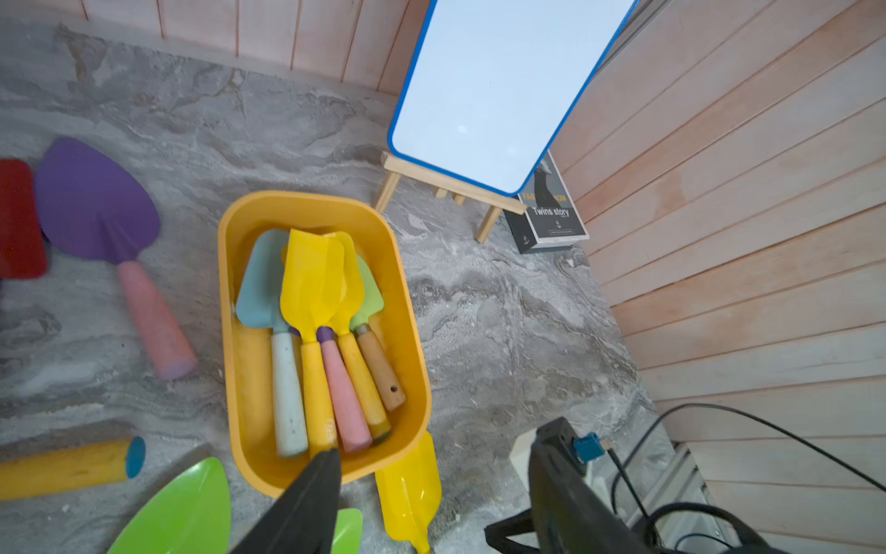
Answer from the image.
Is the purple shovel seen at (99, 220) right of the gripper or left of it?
left
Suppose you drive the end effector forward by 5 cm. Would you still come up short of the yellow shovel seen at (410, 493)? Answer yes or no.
Yes.
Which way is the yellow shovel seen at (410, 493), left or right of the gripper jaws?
left
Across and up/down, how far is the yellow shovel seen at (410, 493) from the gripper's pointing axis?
Left: 2.3 cm, down: 22.2 cm.
